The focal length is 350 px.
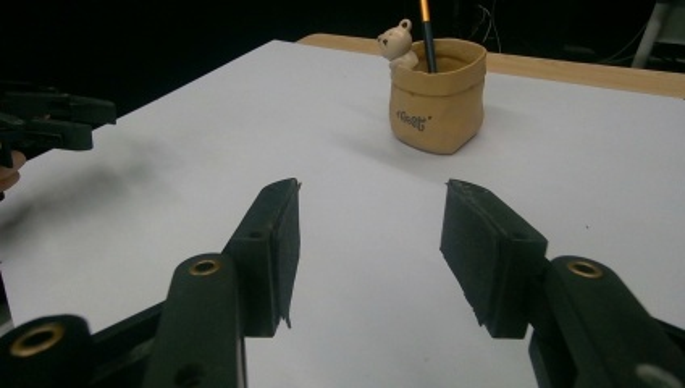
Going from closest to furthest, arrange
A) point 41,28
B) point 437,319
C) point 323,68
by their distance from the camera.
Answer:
1. point 437,319
2. point 323,68
3. point 41,28

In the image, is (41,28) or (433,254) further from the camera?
(41,28)

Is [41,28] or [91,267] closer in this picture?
[91,267]

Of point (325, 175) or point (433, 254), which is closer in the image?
point (433, 254)

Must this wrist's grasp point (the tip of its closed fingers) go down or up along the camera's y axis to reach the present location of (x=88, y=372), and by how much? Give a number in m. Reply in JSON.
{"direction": "down", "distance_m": 0.022}

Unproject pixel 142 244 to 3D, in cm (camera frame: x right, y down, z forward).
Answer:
(-17.4, 4.5, 30.6)

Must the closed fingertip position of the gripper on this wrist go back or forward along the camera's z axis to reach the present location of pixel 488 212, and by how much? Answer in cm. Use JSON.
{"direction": "back", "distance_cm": 3.1}

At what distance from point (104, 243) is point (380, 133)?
282mm

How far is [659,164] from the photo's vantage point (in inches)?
10.16

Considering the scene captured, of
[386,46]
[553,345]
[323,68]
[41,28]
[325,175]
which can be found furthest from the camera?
[41,28]

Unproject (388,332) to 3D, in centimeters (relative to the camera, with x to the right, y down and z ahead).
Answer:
(2.7, 8.1, 20.6)

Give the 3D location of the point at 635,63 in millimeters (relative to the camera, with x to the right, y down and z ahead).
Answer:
(1124, -497, 1335)

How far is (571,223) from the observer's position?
0.235m

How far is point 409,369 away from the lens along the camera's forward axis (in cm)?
18.8

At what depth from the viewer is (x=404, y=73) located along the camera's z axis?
28.5 centimetres

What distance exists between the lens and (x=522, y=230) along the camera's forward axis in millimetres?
75

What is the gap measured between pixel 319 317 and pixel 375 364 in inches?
1.83

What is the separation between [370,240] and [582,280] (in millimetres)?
199

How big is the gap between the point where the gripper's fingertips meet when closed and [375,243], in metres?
0.148

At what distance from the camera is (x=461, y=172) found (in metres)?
0.295

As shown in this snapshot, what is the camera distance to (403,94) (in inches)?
11.79

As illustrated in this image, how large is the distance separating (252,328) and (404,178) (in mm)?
242

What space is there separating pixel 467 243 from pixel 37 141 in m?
0.353

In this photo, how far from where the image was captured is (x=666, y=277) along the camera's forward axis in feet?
0.642

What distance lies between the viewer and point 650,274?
19.9 centimetres

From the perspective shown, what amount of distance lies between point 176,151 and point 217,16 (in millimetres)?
593

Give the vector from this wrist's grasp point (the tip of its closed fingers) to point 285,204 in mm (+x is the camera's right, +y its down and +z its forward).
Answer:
(-23, -4, -23)
